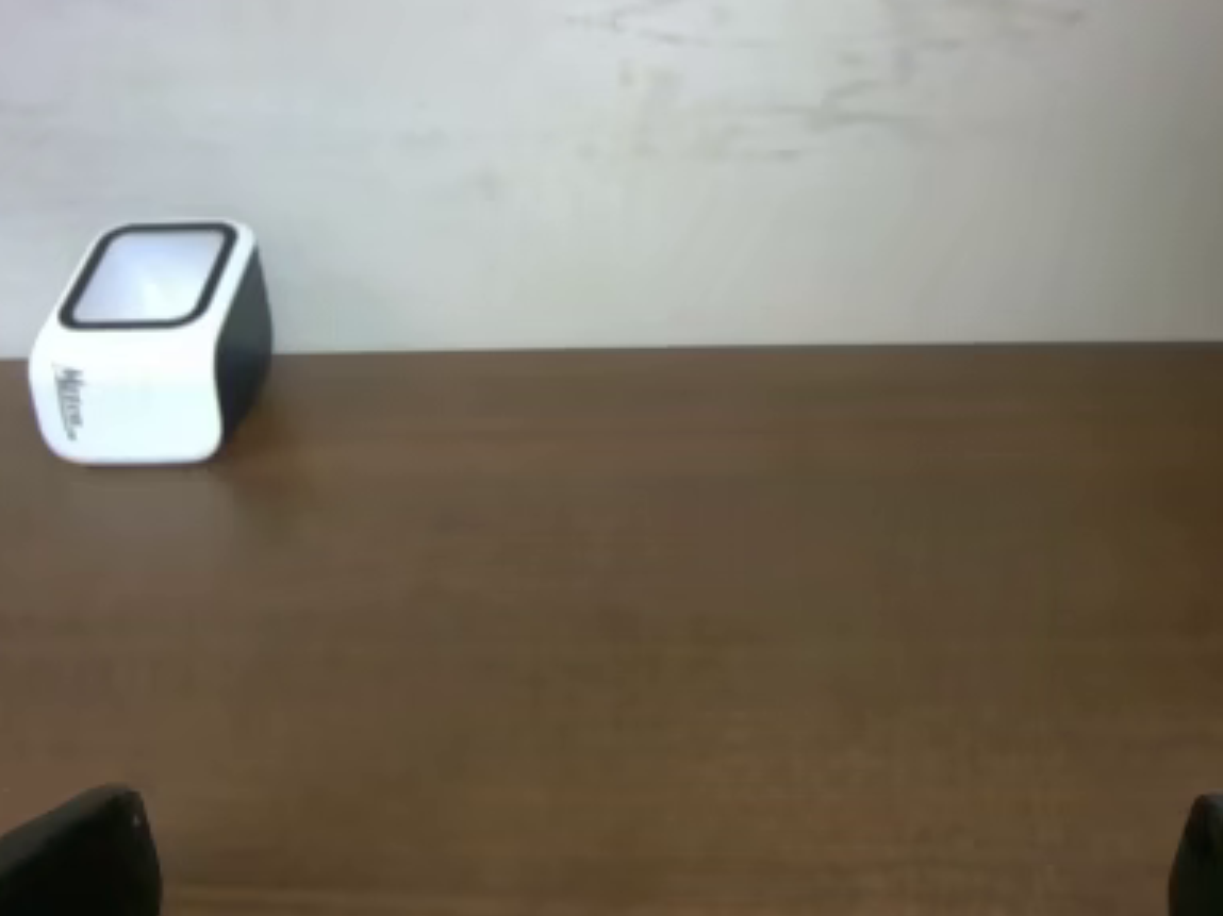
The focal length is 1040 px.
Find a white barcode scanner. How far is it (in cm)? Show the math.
Pixel: (151, 343)
Edge pixels: (36, 343), (269, 343)
Size in pixels = 269 − 36 = 233 px
True size ≈ 11.5 cm
Distance = focal length × true size ÷ size in pixels = 1040 × 11.5 ÷ 233 = 51.3 cm
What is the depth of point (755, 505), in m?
0.473
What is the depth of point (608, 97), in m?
0.564
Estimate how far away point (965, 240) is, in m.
0.604
